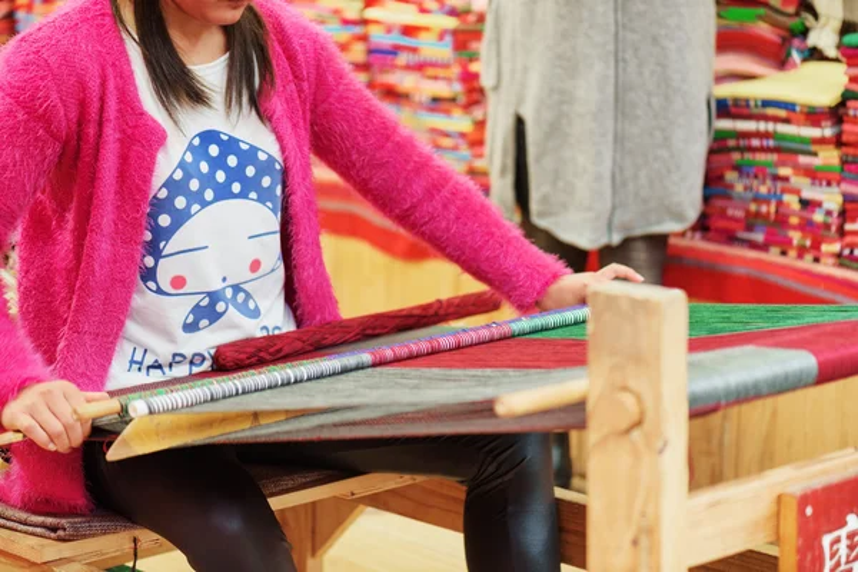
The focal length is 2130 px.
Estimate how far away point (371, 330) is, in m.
2.810
